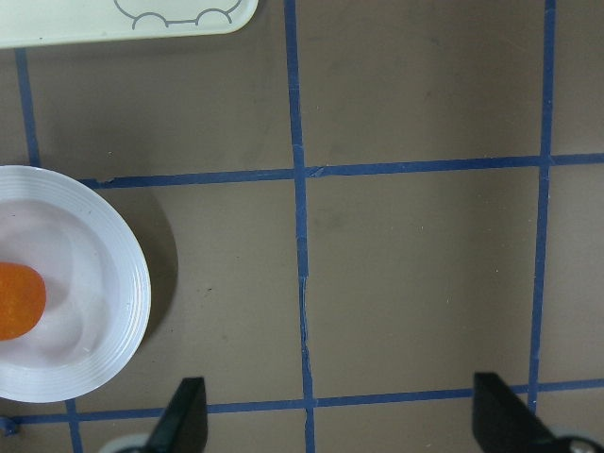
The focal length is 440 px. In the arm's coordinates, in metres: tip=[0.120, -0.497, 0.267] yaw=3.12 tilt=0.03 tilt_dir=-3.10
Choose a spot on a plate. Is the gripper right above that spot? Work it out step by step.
Plate: pixel (59, 230)
Where the gripper would land: (307, 255)
Gap right in the picture ≈ -0.231 m
Gap up in the picture ≈ 0.032 m
Picture right, in the arm's axes = (cos(yaw), sin(yaw)) = (cos(3.12), sin(3.12)) = (-1.000, 0.022)
Picture up, in the arm's axes = (-sin(yaw), cos(yaw)) = (-0.022, -1.000)
Move = gap right * picture right + gap up * picture up = -0.231 * (-1.000, 0.022) + 0.032 * (-0.022, -1.000) = (0.230, -0.037) m
Target = tip + move = (0.120, -0.497) + (0.230, -0.037) = (0.350, -0.534) m
Length of the move = sqrt(0.230^2 + (-0.037)^2) = 0.233 m
Lined up (within 0.02 m)? 0.233 >= 0.02, so no
